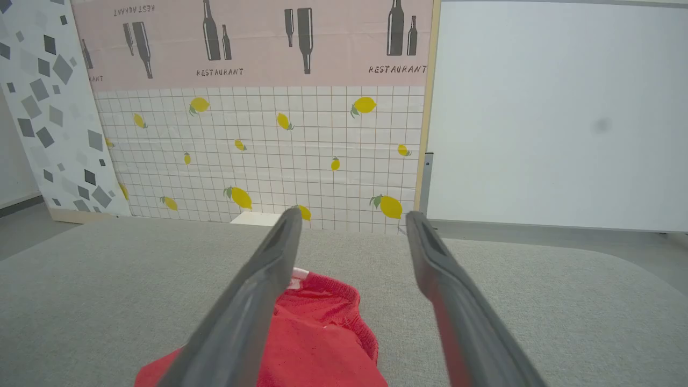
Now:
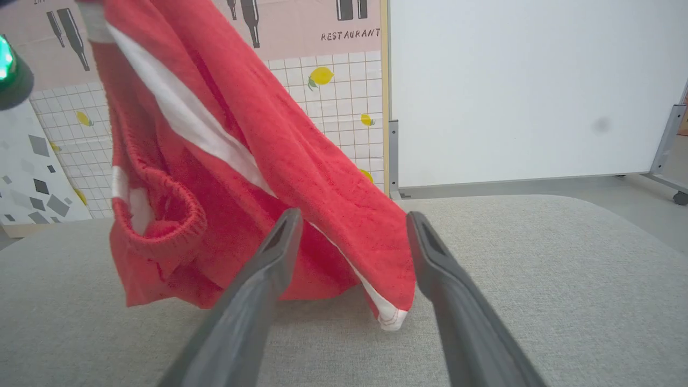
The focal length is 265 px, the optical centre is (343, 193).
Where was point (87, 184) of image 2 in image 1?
[132, 180]
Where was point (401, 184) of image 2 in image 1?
[429, 215]
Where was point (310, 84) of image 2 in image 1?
[353, 111]
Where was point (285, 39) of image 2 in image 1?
[334, 68]
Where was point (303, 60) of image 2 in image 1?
[349, 89]
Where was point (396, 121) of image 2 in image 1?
[431, 154]
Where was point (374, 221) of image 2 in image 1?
hidden
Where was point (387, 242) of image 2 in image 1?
hidden
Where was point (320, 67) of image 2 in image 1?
[364, 97]
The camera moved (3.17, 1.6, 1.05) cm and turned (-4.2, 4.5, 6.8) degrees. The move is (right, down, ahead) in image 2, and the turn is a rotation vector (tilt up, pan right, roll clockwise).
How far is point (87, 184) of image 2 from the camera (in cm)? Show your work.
In image 1: (132, 180)
Lens distortion: too large to triangulate
Depth ~ 101.9 cm
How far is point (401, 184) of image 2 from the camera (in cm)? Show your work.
In image 1: (429, 215)
Lens distortion: small
Without the rotation = (429, 215) rotated by (4.2, -4.5, -6.8) degrees = (407, 186)
Parallax in x = 407 - 401 = 6 px, too small to triangulate
Depth ~ 112.2 cm
